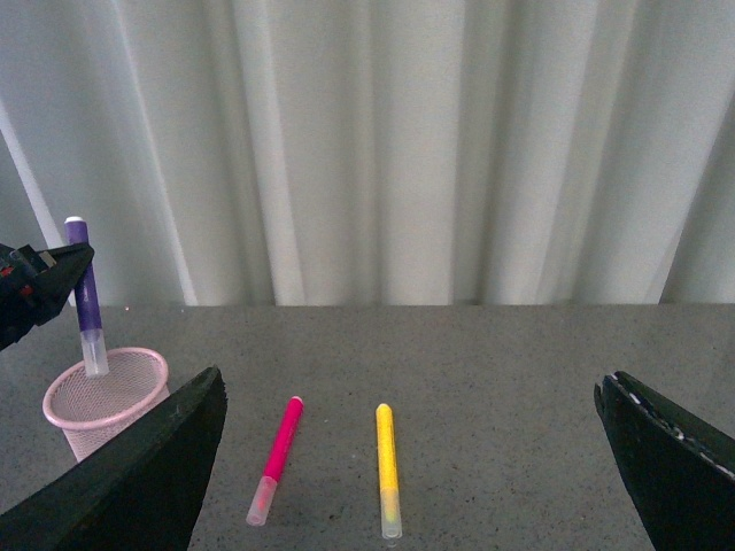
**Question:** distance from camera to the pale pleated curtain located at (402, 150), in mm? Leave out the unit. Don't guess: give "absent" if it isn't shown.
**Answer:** 554

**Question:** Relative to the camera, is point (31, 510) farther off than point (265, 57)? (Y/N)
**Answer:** N

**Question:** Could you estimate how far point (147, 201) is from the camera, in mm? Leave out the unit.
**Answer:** 620

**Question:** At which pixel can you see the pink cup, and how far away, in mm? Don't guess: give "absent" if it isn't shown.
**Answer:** (107, 396), 377 millimeters

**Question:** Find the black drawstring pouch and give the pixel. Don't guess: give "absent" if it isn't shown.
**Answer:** absent

